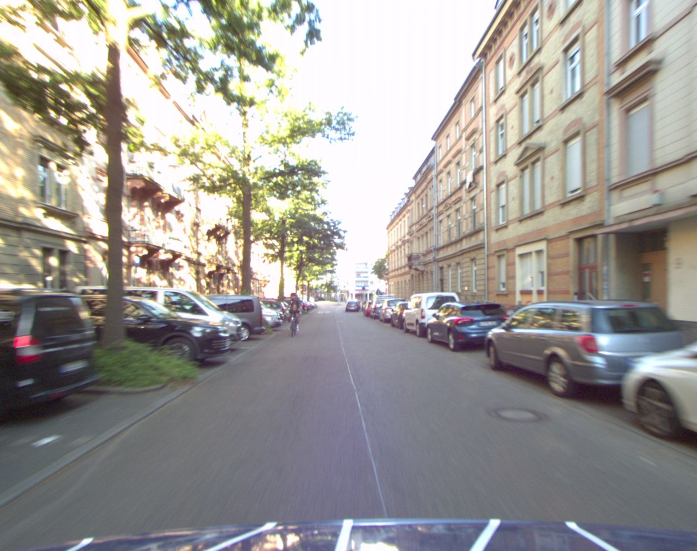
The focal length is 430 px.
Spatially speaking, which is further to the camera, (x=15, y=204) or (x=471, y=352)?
(x=15, y=204)

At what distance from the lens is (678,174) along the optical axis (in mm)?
11129

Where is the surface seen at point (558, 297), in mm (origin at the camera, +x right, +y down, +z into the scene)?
(8206, 909, 16944)

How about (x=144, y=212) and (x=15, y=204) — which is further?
(x=144, y=212)

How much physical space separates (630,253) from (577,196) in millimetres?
3382

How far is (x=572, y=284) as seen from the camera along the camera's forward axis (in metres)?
15.8

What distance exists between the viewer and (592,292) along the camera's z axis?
49.1 ft

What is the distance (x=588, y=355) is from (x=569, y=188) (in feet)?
40.9

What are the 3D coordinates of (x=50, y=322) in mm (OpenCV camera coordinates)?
(-4005, 654, 5807)

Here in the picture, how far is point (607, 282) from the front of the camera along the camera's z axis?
1365 centimetres

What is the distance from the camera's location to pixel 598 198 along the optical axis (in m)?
14.4

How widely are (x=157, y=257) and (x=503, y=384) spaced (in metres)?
22.5

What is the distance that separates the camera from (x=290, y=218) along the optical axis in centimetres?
3316

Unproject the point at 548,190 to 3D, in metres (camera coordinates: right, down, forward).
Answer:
(8.13, -3.38, 17.88)

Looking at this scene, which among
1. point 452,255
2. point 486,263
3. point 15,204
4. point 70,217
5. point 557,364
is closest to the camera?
point 557,364

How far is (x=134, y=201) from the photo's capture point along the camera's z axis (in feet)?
81.7

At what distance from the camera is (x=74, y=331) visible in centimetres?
616

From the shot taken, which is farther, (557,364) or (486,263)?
(486,263)

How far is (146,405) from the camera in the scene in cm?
693

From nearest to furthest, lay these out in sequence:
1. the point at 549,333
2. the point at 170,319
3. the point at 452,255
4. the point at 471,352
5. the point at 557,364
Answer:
the point at 557,364
the point at 549,333
the point at 170,319
the point at 471,352
the point at 452,255

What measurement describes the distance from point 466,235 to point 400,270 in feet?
95.1

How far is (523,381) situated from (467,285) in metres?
19.7

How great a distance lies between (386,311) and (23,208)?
1959cm
